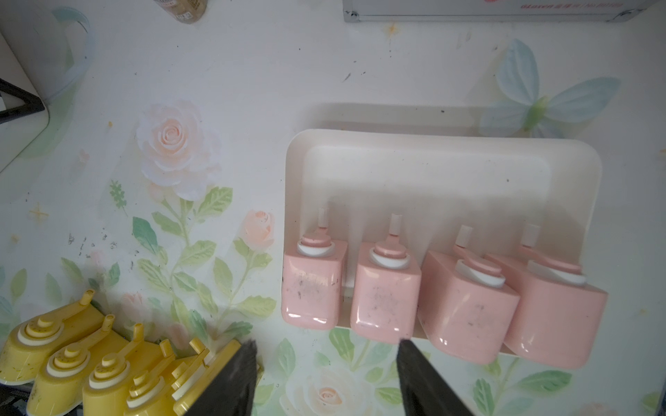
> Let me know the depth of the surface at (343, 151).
~261 mm.
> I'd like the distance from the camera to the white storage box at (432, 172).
~250 mm.
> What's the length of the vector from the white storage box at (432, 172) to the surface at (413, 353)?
~206 mm.
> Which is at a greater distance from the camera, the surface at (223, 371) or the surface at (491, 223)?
The surface at (491, 223).
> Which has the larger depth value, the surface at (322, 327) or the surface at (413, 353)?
The surface at (322, 327).
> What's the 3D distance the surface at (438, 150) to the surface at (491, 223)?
~92 mm.
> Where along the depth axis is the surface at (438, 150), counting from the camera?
~242 mm.
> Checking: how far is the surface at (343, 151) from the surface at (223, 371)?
~224 mm.
